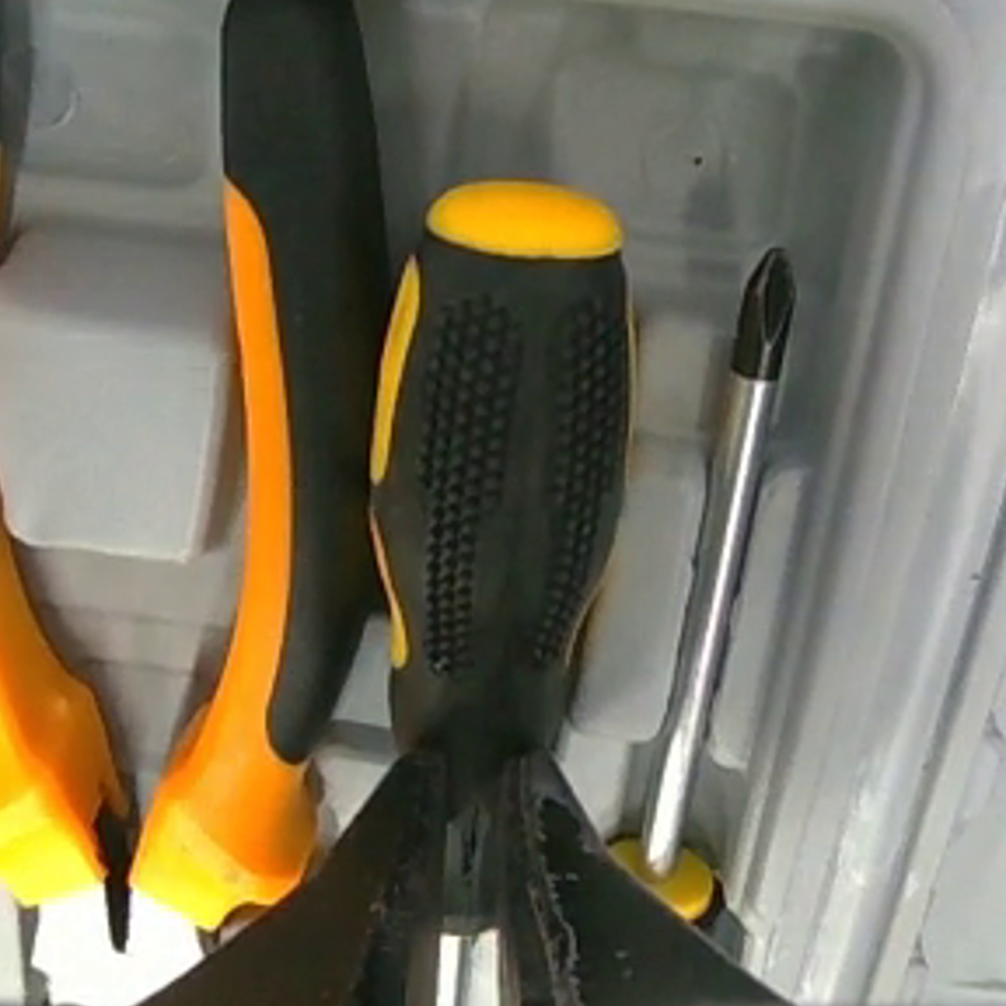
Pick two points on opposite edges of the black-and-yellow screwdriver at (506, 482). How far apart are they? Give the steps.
Actual size: about 2.3 cm
Edges: (373, 467), (619, 495)
Size in pixels = sqrt((619 - 373)^2 + (495 - 467)^2) = 248 px
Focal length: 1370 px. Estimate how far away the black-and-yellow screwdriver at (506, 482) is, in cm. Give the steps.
Depth = focal length * actual size / size in pixels = 1370 * 2.3 / 248 = 12.7 cm
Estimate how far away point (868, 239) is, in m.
0.136
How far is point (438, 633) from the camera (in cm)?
13.1
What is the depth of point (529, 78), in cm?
13.4
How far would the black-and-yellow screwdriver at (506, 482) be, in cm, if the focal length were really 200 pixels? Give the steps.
Depth = focal length * actual size / size in pixels = 200 * 2.3 / 248 = 1.9 cm
